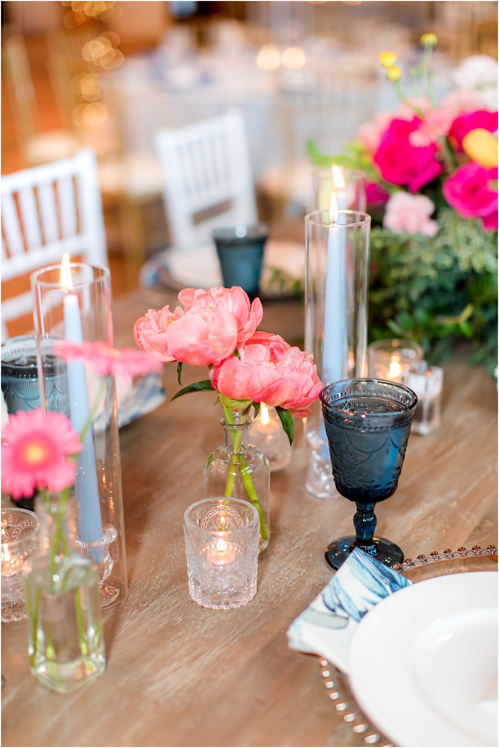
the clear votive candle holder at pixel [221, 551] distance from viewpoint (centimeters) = 96
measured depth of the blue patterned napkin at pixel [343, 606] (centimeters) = 92
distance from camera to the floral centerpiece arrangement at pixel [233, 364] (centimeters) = 92
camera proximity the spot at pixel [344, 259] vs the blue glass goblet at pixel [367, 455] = blue glass goblet at pixel [367, 455]
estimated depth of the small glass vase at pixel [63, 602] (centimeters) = 84
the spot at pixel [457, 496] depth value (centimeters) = 114
